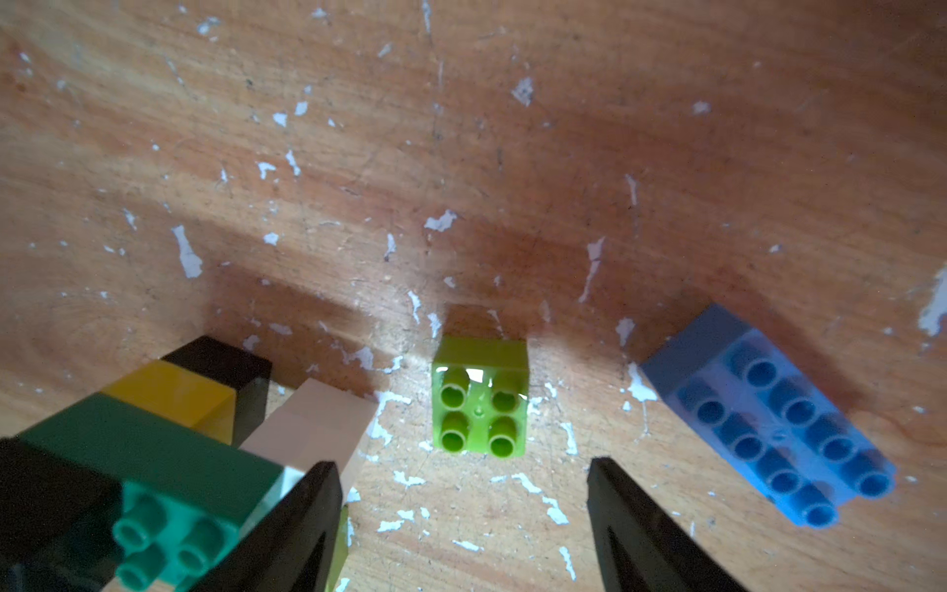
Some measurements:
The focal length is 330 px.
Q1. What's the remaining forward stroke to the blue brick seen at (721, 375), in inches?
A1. 0.6 inches

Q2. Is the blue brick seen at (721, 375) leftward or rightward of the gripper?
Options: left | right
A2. right

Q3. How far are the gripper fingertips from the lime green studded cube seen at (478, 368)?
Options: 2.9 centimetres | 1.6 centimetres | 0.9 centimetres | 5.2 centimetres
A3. 2.9 centimetres

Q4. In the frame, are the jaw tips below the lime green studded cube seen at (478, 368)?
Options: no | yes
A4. yes

